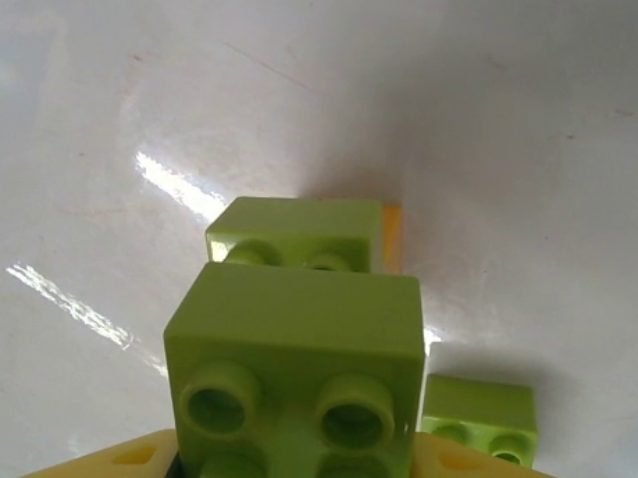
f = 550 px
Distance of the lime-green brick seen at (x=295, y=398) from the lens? Roughly 69 mm
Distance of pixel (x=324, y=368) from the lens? Roughly 67 mm
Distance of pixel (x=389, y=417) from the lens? Roughly 65 mm
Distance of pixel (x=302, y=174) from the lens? Roughly 156 mm
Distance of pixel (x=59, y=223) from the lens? Roughly 185 mm
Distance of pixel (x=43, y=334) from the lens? Roughly 211 mm
